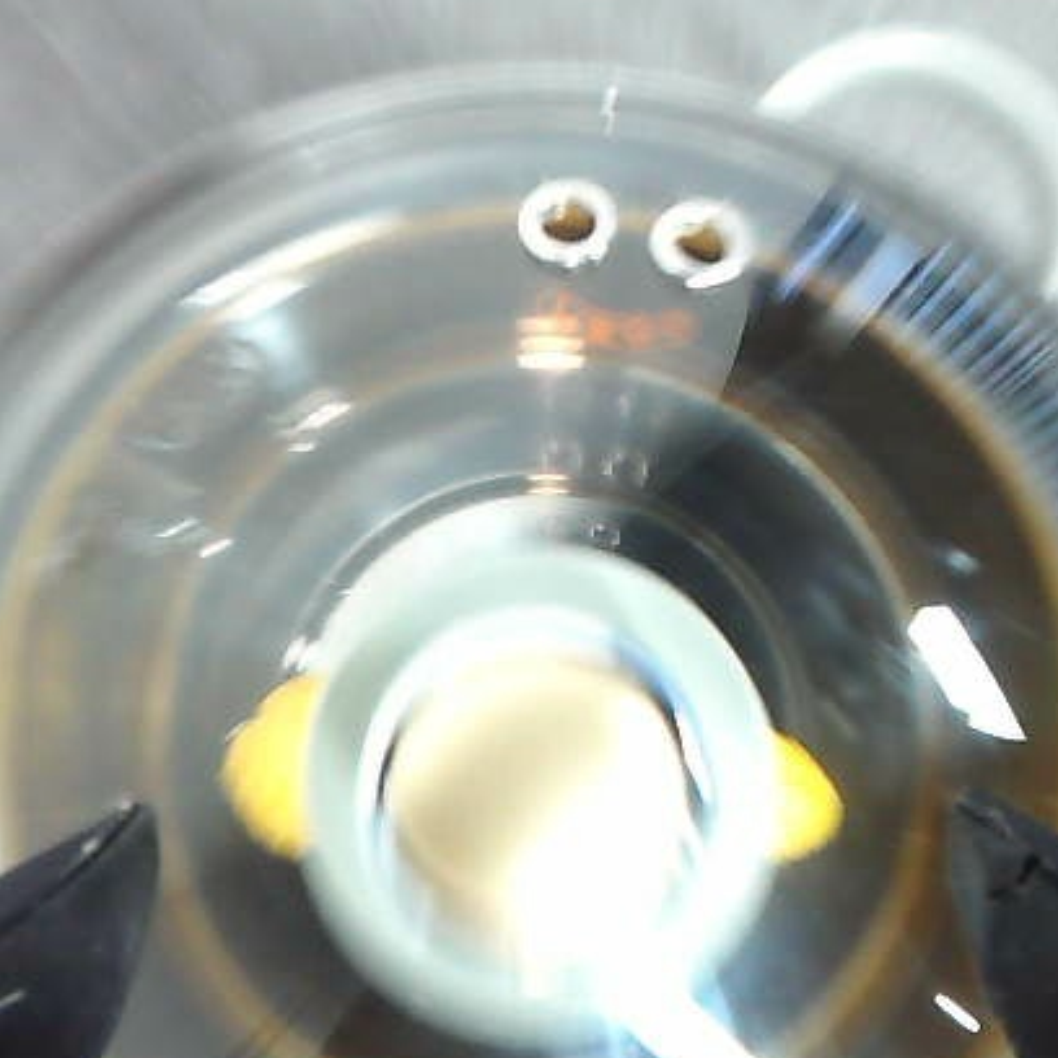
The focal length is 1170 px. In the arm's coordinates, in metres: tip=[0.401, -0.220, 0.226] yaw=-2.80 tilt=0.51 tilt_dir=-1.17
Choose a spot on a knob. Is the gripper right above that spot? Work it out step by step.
Knob: pixel (540, 810)
Spot straight below the gripper: (561, 830)
Gap right in the picture: about -0.002 m
Gap up in the picture: about 0.003 m
Picture right, in the arm's axes = (cos(yaw), sin(yaw)) = (cos(-2.80), sin(-2.80)) = (-0.942, -0.335)
Picture up, in the arm's axes = (-sin(yaw), cos(yaw)) = (0.335, -0.942)
Move = gap right * picture right + gap up * picture up = -0.002 * (-0.942, -0.335) + 0.003 * (0.335, -0.942) = (0.003, -0.002) m
New position = tip + move = (0.401, -0.220) + (0.003, -0.002) = (0.404, -0.222) m
Length of the move = sqrt(0.003^2 + (-0.002)^2) = 0.004 m
Lined up (within 0.02 m)? 0.004 < 0.02, so yes
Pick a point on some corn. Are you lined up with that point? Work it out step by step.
Corn: pixel (265, 766)
Spot straight below the gripper: (561, 830)
Gap right in the picture: about -0.068 m
Gap up in the picture: about 0.011 m
Picture right, in the arm's axes = (cos(yaw), sin(yaw)) = (cos(-2.80), sin(-2.80)) = (-0.942, -0.335)
Picture up, in the arm's axes = (-sin(yaw), cos(yaw)) = (0.335, -0.942)
Move = gap right * picture right + gap up * picture up = -0.068 * (-0.942, -0.335) + 0.011 * (0.335, -0.942) = (0.068, 0.012) m
New position = tip + move = (0.401, -0.220) + (0.068, 0.012) = (0.469, -0.208) m
Length of the move = sqrt(0.068^2 + 0.012^2) = 0.069 m
Lined up (within 0.02 m)? 0.069 >= 0.02, so no
